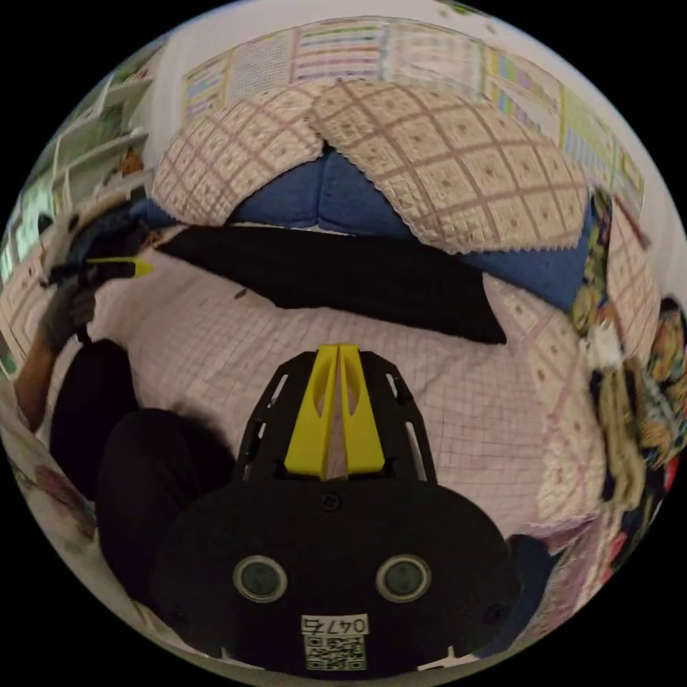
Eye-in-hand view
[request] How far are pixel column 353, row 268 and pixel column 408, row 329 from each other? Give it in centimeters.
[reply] 27.4 centimeters
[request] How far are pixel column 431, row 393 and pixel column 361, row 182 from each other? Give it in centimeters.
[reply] 87.0 centimeters
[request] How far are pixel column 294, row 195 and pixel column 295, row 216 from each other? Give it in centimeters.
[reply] 11.1 centimeters
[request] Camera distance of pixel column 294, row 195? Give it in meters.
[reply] 0.823 meters
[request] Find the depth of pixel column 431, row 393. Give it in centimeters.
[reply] 43.5 centimeters
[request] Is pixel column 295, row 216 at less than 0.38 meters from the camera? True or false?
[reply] false
